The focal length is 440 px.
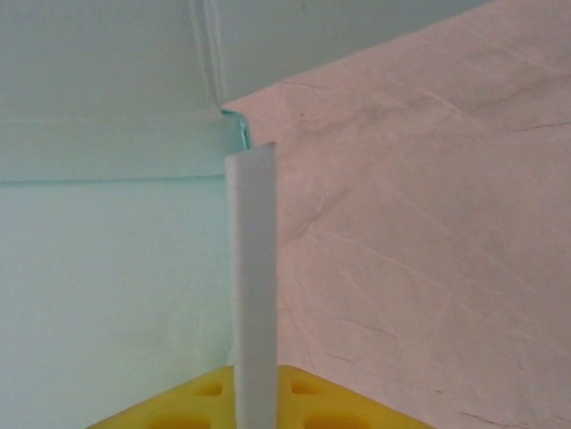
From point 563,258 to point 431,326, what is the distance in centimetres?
4.7

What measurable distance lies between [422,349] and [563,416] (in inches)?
1.75

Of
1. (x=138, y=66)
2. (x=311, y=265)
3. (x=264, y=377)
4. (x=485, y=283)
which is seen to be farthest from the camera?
(x=311, y=265)

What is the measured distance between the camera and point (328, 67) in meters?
0.181

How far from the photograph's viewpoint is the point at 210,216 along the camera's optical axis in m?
0.111

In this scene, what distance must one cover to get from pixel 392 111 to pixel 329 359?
103mm

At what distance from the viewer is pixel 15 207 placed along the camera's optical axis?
110mm

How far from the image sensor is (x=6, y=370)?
4.06 inches

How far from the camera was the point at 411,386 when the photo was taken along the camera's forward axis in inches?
6.57

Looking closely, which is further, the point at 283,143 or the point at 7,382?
the point at 283,143

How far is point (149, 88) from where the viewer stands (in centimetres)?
9.8

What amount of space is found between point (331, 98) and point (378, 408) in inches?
5.27

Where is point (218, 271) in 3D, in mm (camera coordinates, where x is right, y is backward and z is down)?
(-17, -107, 14)

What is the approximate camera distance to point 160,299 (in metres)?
0.105

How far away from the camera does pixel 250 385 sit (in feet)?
0.196

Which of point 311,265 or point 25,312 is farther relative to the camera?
point 311,265

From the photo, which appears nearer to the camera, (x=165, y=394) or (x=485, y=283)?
(x=165, y=394)

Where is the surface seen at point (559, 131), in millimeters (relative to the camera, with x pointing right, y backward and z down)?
(82, -139, -25)

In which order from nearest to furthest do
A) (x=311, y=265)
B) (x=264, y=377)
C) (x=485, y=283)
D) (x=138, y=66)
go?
(x=264, y=377) < (x=138, y=66) < (x=485, y=283) < (x=311, y=265)

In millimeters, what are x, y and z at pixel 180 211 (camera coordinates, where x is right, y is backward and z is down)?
(-27, -111, -1)

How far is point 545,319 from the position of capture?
0.467 feet

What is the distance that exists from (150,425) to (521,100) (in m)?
0.140

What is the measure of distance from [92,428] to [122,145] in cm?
6.6
